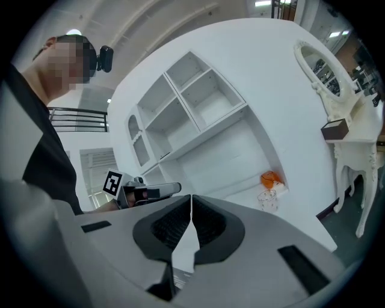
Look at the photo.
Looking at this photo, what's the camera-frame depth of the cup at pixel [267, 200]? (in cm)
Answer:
38.1
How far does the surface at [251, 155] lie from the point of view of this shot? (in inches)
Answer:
23.9
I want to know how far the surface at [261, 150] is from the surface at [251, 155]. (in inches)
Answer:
3.3
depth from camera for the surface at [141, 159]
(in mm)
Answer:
776
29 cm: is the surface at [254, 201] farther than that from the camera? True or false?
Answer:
True.
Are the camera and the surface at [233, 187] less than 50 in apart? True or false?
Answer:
True.
